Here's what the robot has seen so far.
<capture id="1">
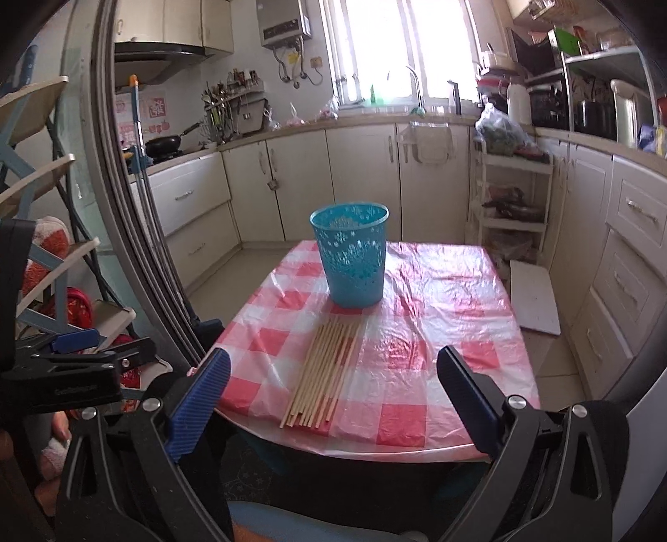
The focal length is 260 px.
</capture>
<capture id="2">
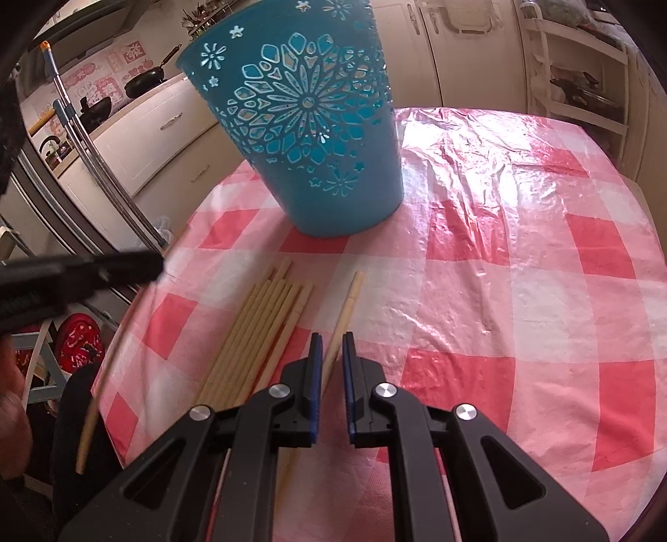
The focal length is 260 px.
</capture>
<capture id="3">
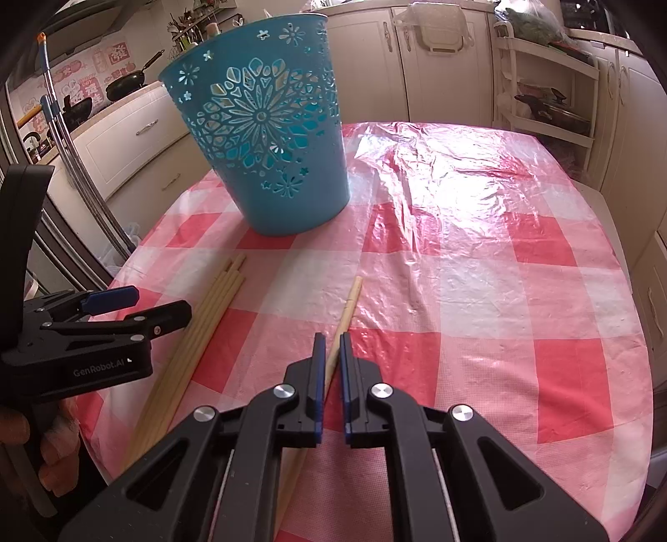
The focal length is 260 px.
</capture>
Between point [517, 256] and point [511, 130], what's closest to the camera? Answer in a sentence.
The nearer to the camera, of point [517, 256] and point [511, 130], is point [517, 256].
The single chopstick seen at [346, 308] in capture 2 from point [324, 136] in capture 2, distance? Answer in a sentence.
The real-world distance between the single chopstick seen at [346, 308] in capture 2 and point [324, 136] in capture 2 is approximately 0.094 meters.
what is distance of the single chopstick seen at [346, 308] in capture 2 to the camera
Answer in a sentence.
From where the picture was taken, the single chopstick seen at [346, 308] in capture 2 is about 0.144 meters away.
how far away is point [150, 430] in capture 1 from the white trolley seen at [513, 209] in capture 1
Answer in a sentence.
Point [150, 430] in capture 1 lies at a distance from the white trolley seen at [513, 209] in capture 1 of about 1.213 meters.
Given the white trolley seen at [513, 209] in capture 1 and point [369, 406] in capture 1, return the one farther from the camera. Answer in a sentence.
Of the two, the white trolley seen at [513, 209] in capture 1 and point [369, 406] in capture 1, the farther is the white trolley seen at [513, 209] in capture 1.
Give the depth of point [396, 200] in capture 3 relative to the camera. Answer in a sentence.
From where the picture was taken, point [396, 200] in capture 3 is about 0.201 meters away.
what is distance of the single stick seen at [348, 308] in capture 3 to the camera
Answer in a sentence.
Along the camera's viewing axis, the single stick seen at [348, 308] in capture 3 is 0.144 meters out.
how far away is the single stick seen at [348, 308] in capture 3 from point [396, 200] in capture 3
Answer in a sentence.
Between point [396, 200] in capture 3 and the single stick seen at [348, 308] in capture 3, the distance is 0.109 meters.
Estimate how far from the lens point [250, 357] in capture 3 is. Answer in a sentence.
The distance between the lens and point [250, 357] in capture 3 is 0.136 meters.
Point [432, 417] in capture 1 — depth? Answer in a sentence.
The camera is separated from point [432, 417] in capture 1 by 0.249 meters.
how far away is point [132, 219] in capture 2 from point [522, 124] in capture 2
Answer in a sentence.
The Euclidean distance from point [522, 124] in capture 2 to point [132, 219] in capture 2 measures 0.777 meters.
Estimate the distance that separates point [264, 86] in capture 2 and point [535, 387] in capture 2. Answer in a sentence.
The distance from point [264, 86] in capture 2 to point [535, 387] in capture 2 is 0.185 meters.
